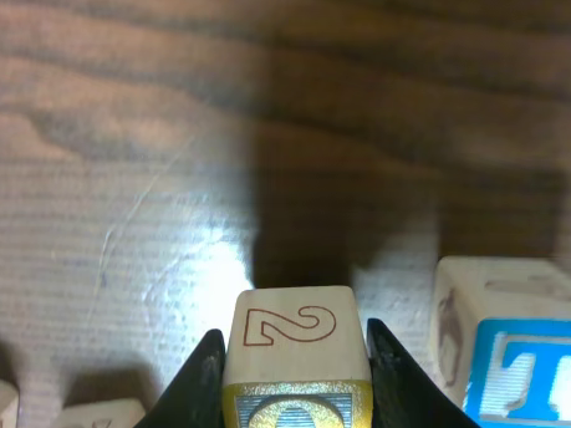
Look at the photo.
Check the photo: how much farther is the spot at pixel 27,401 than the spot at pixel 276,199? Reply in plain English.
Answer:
Compared with the spot at pixel 276,199, the spot at pixel 27,401 is farther from the lens by 3 cm.
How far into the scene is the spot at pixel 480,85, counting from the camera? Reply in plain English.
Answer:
From the lens, the spot at pixel 480,85 is about 10 cm away.
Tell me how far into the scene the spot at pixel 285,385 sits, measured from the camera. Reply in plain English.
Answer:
The camera sees the spot at pixel 285,385 at a depth of 8 cm.
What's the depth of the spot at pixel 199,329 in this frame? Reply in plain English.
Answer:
The spot at pixel 199,329 is at a depth of 12 cm.
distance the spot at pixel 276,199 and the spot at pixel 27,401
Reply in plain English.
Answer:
The spot at pixel 276,199 and the spot at pixel 27,401 sit about 11 cm from each other.
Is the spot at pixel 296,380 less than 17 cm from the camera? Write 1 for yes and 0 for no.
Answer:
1
